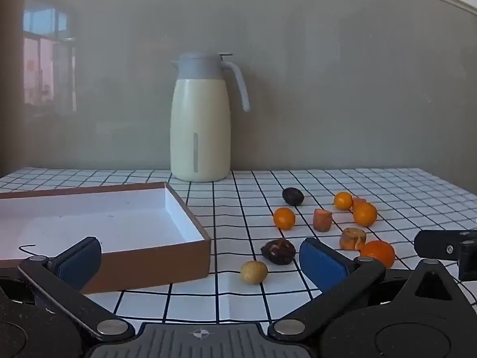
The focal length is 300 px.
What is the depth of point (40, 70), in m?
0.700
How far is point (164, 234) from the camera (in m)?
0.408
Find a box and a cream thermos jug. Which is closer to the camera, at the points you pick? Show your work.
Box: at (160, 228), depth ~ 42.3 cm
Cream thermos jug: at (200, 117), depth ~ 60.6 cm
Depths: 42.3 < 60.6
Closer to the camera: box
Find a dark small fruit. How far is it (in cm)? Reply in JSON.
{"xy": [281, 252], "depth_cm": 32.7}
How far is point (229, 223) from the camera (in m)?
0.444
